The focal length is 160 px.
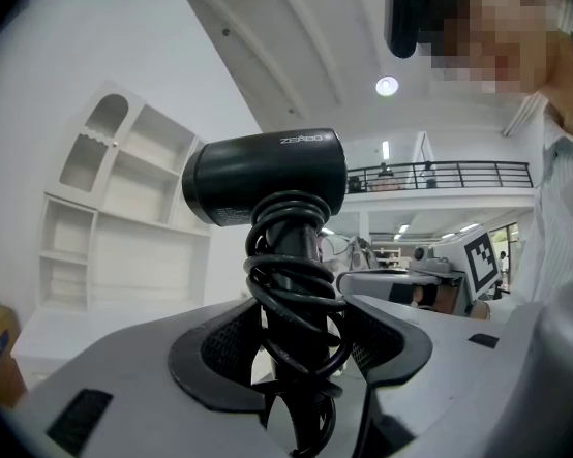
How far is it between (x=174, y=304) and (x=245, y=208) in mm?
1226

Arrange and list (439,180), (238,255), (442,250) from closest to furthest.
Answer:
(442,250) < (238,255) < (439,180)

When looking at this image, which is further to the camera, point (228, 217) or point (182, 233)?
point (182, 233)

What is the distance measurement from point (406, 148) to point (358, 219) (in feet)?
9.65

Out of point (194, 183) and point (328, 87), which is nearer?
point (194, 183)

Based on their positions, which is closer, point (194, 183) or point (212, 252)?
point (194, 183)

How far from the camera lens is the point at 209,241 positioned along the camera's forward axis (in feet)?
3.48

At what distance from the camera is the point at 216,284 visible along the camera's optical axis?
130.1cm

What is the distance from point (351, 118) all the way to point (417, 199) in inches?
121.83

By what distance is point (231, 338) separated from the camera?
0.255 feet

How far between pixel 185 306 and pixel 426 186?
5415 millimetres

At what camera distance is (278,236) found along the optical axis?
10.4cm

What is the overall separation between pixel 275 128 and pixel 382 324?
6.21m

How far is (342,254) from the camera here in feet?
4.44

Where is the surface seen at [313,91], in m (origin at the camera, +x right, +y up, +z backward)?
(0.735, 3.975, -3.548)

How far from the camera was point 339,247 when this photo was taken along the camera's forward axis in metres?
1.39

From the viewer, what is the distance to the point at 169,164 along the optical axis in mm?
979

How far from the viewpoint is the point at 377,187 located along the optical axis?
4105mm

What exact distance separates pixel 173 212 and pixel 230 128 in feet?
3.61

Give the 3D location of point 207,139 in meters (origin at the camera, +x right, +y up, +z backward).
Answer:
(-0.715, 0.790, -1.200)

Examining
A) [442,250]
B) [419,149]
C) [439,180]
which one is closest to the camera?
[442,250]

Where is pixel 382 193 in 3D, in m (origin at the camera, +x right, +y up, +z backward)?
(2.604, 0.949, -3.762)

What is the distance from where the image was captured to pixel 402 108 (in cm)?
301.4
